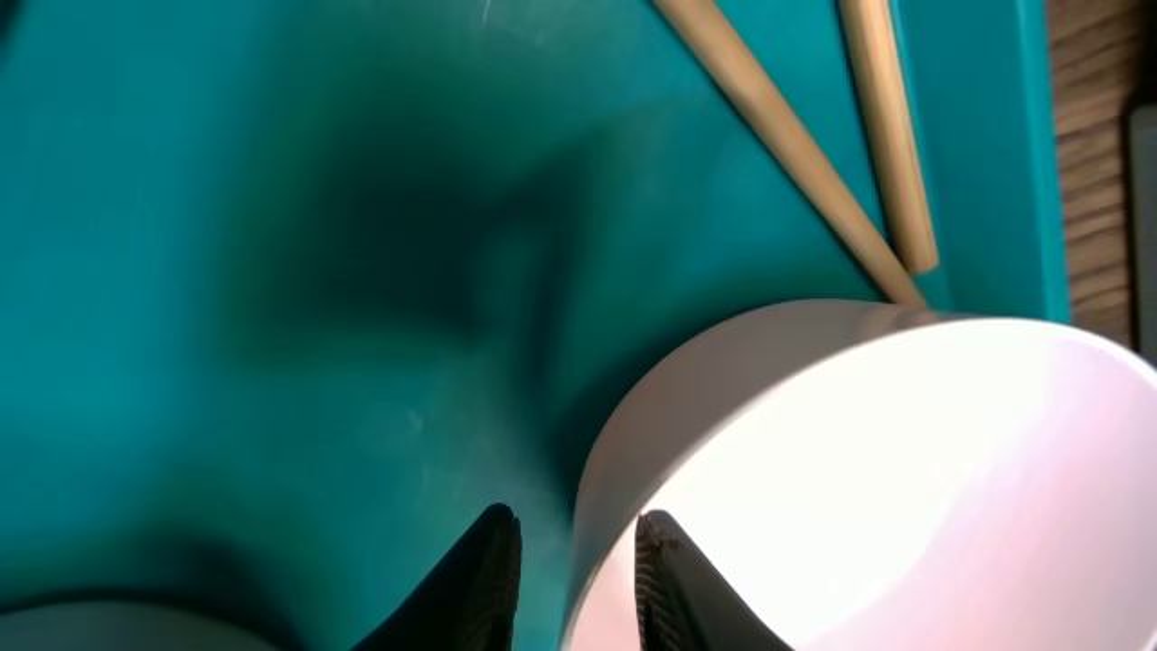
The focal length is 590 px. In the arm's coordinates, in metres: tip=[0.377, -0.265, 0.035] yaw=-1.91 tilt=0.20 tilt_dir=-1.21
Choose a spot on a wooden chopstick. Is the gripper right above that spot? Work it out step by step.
Wooden chopstick: at (845, 219)
Going straight down, the gripper lands at: (550, 425)
Offset right in the picture: about 0.059 m
Offset up in the picture: about 0.045 m
Picture right, in the arm's axes = (cos(yaw), sin(yaw)) = (cos(-1.91), sin(-1.91)) = (-0.333, -0.943)
Picture up, in the arm's axes = (-sin(yaw), cos(yaw)) = (0.943, -0.333)
Move = offset right * picture right + offset up * picture up = 0.059 * (-0.333, -0.943) + 0.045 * (0.943, -0.333) = (0.023, -0.071) m
Target = tip + move = (0.377, -0.265) + (0.023, -0.071) = (0.400, -0.336) m
Length of the move = sqrt(0.023^2 + (-0.071)^2) = 0.075 m
Lined up (within 0.02 m)? 0.075 >= 0.02, so no
